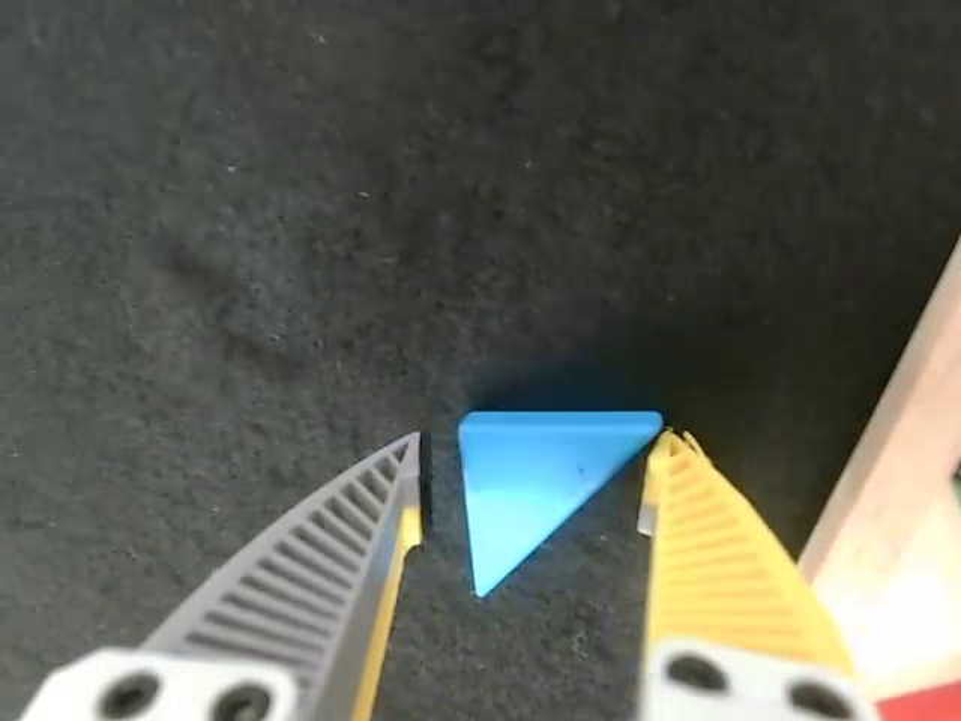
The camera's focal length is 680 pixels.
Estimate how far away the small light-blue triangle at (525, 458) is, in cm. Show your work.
Physical span: about 2.5 cm
Endpoints: (481, 411), (574, 511)
Apparent span = sqrt((574 - 481)^2 + (511 - 411)^2) = 137 px
Distance from the camera = focal length * physical span / apparent span = 680 * 2.5 / 137 = 12.4 cm
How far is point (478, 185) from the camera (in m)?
0.12
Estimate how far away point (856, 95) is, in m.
0.10
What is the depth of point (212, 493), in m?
0.15
